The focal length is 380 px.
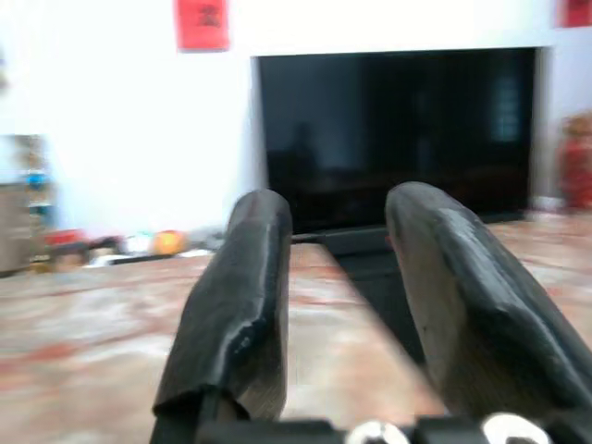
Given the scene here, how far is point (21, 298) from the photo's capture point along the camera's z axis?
0.744 metres

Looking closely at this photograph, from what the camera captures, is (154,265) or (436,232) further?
(154,265)

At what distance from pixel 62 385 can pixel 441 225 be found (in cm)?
47.1

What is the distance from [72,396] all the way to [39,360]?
4.36 inches

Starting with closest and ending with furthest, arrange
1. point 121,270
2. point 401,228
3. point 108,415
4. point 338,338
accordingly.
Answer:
1. point 401,228
2. point 108,415
3. point 338,338
4. point 121,270

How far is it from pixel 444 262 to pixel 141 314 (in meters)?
0.575

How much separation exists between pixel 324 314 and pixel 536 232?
0.691 metres

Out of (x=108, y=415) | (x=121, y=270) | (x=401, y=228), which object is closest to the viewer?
(x=401, y=228)

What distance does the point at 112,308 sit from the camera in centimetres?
60.3

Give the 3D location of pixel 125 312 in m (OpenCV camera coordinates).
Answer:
(-0.263, 0.145, 0.575)

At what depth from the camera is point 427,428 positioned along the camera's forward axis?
53mm

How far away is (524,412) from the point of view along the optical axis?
0.066 metres

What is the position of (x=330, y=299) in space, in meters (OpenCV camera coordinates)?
(0.055, 0.126, 0.584)

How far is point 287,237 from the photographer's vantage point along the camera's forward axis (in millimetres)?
80

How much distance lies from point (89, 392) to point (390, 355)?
32.8 centimetres

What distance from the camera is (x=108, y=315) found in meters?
0.568

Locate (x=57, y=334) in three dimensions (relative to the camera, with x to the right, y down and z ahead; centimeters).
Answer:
(-33.0, 16.1, 51.5)

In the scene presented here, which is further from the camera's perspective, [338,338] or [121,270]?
[121,270]

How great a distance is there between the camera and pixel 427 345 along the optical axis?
0.080 m

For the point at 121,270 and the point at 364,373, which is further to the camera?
the point at 121,270

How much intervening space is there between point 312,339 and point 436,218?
422mm

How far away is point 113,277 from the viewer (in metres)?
0.814

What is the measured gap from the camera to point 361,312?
53.6 cm
